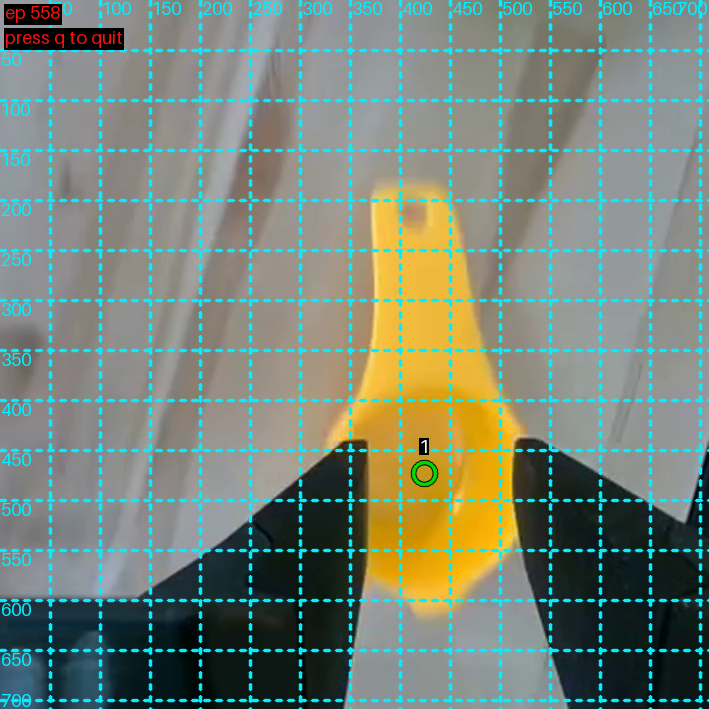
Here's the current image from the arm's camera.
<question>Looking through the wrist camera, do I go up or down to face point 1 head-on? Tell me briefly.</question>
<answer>Down, in its own frame.</answer>
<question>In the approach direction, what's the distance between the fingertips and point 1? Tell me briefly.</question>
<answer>Around 10.8 cm to go.</answer>
